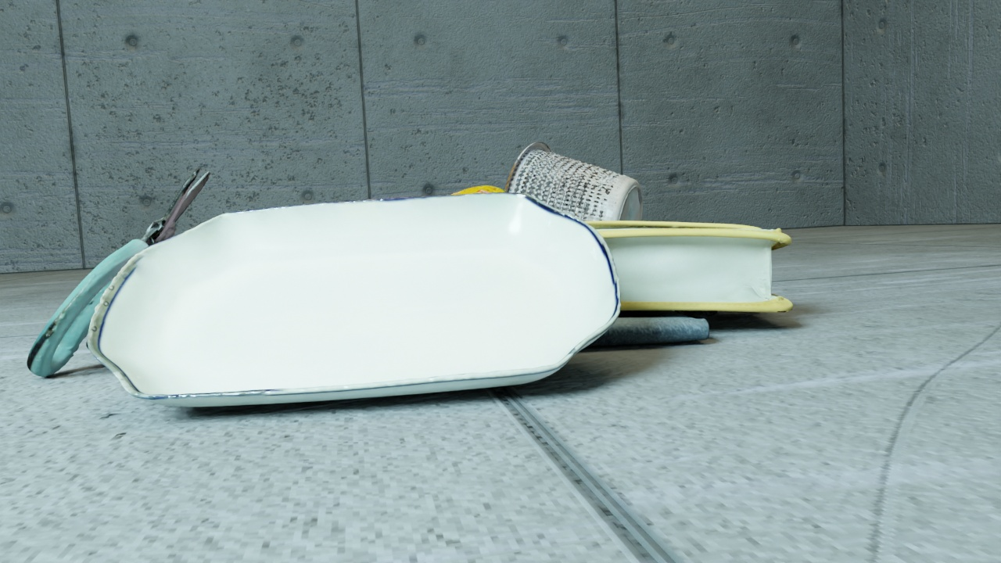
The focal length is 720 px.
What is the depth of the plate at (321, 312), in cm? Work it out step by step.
Edge pixels: (89, 326), (620, 289)
Actual span ≈ 28.4 cm
Span in the image = sqrt((620 - 89)^2 + (326 - 289)^2) = 532 px
Depth = focal length * actual span / span in the image = 720 * 28.4 / 532 = 38.4 cm
